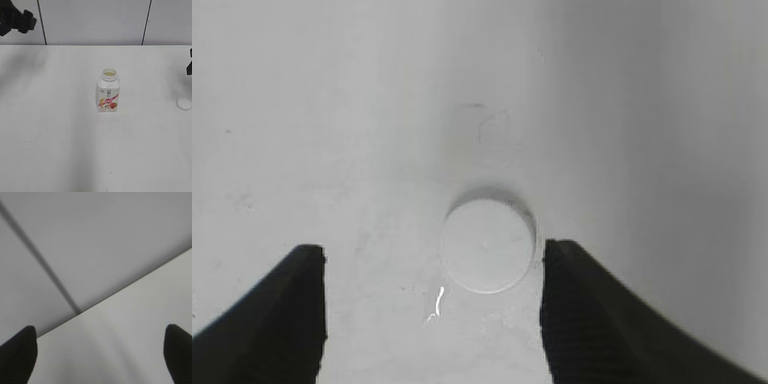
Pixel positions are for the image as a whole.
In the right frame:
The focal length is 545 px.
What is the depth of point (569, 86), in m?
0.223
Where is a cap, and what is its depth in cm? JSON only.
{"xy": [489, 245], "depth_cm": 22.3}
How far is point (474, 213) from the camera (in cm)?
22.5
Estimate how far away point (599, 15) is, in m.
0.221
